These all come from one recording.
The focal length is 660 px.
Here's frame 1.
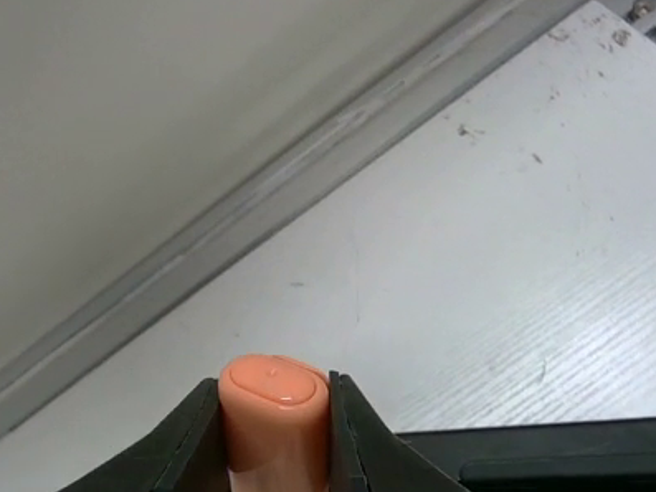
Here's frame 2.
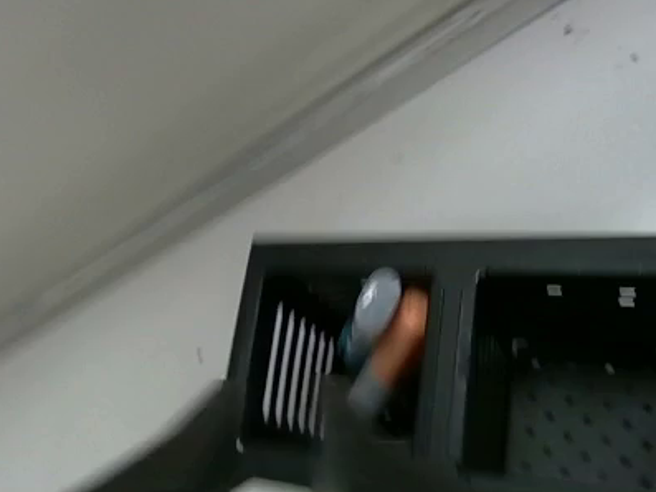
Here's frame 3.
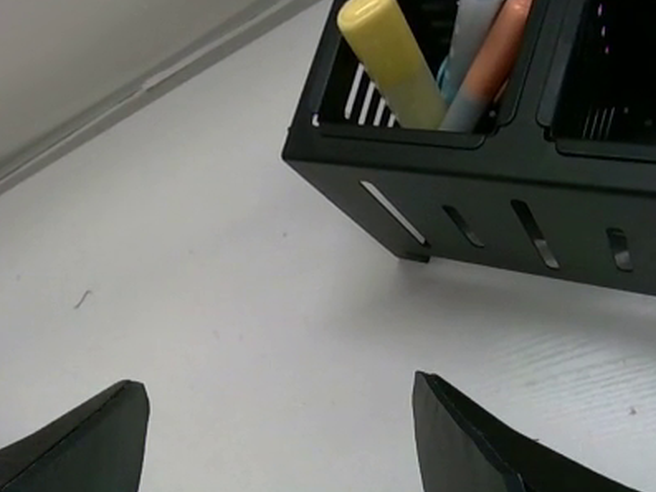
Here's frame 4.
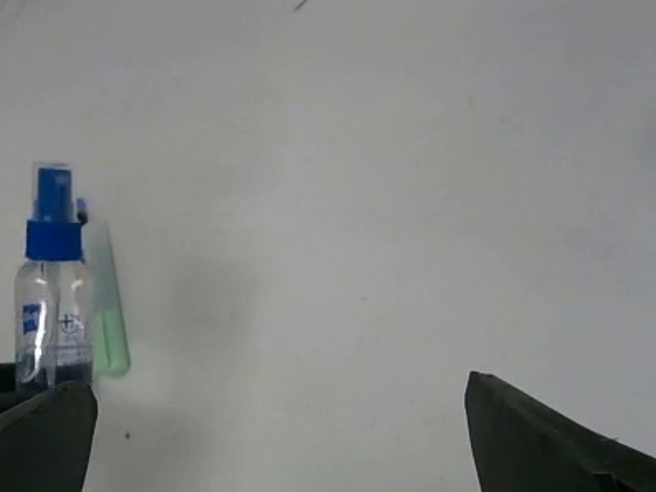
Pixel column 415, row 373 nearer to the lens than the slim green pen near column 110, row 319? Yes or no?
Yes.
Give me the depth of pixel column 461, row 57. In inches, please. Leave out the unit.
13.0
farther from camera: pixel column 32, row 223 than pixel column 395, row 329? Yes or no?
No.
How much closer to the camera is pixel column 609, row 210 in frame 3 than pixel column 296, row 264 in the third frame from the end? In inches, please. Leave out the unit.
2.5
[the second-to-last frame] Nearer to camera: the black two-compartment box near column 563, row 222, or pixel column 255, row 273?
black two-compartment box near column 563, row 222
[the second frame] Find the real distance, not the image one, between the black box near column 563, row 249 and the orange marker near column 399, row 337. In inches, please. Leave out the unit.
2.9
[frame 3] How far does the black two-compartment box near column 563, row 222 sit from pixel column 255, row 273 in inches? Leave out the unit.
8.9
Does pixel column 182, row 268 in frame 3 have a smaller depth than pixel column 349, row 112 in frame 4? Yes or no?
No.
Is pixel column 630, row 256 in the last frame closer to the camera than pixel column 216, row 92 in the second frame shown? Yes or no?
Yes.
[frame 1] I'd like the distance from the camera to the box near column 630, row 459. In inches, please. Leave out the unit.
7.0
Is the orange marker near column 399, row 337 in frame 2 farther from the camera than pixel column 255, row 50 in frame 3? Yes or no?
No.
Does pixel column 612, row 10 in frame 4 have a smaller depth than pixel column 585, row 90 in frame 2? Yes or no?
Yes.
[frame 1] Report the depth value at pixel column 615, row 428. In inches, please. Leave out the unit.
7.2
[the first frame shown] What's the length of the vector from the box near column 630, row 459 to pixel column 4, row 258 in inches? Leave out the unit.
12.6
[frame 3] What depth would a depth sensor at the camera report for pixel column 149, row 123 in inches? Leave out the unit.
20.5
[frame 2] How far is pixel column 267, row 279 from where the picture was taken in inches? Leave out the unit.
11.3
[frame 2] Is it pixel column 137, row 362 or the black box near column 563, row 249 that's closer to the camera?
black box near column 563, row 249
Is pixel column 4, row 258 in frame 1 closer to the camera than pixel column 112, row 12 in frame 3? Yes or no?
Yes.
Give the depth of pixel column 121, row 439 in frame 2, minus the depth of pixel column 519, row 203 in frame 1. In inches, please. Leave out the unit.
3.0
